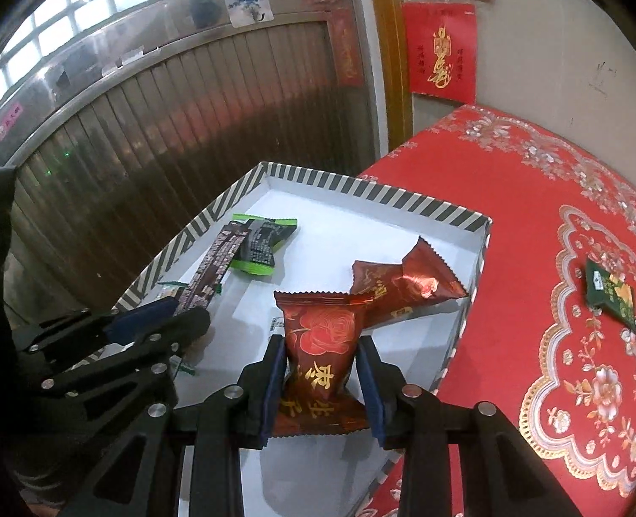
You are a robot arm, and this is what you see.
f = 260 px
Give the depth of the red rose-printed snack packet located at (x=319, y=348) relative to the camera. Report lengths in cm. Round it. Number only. 10
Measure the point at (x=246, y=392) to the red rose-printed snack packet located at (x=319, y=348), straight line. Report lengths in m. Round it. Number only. 0.04
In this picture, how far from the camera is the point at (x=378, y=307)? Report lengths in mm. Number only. 144
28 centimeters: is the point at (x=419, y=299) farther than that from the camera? no
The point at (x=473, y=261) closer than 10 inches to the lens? yes
